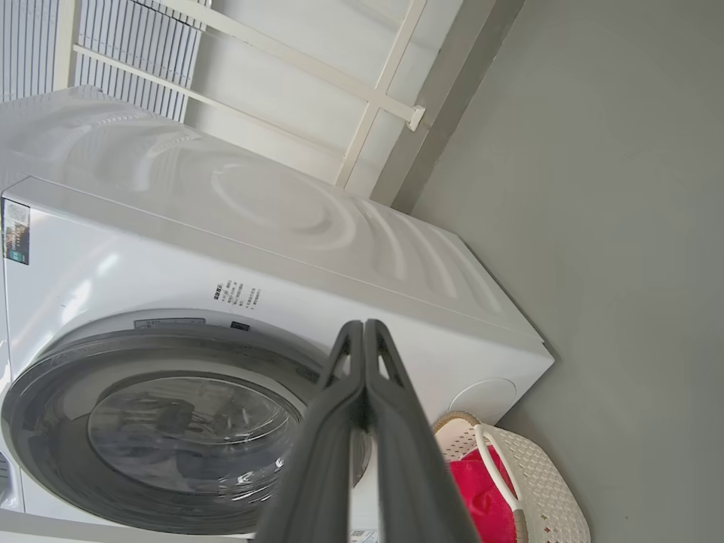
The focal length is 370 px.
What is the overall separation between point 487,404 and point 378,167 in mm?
877

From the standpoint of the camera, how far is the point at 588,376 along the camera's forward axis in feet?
1.616

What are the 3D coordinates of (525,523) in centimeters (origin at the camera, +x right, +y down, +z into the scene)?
(15.2, 23.4, 34.4)

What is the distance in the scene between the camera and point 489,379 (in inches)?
19.80

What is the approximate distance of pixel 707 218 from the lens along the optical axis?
1.356 feet

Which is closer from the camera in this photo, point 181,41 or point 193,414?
point 193,414

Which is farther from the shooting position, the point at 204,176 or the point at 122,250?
the point at 204,176

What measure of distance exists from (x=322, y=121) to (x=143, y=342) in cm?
93.0

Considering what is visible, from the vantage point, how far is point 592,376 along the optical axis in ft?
1.598

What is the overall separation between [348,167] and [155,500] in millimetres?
950

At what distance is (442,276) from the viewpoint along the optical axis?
1.805ft

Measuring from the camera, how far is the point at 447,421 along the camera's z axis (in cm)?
51.6

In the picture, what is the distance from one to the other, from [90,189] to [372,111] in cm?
90.2

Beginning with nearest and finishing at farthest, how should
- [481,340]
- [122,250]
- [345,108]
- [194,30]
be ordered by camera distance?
[122,250]
[481,340]
[194,30]
[345,108]

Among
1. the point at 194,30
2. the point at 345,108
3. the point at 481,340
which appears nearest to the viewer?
the point at 481,340

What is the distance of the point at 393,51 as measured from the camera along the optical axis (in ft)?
3.407

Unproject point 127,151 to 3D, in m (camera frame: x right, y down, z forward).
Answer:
(-0.300, -0.153, 0.458)

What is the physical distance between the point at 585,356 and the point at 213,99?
3.550 ft

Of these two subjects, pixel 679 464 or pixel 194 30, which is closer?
pixel 679 464

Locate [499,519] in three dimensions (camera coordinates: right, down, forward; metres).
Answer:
(0.171, 0.309, 0.461)

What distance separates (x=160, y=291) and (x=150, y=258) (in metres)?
0.041

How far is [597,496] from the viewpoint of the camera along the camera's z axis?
442 millimetres

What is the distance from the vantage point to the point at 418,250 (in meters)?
0.591
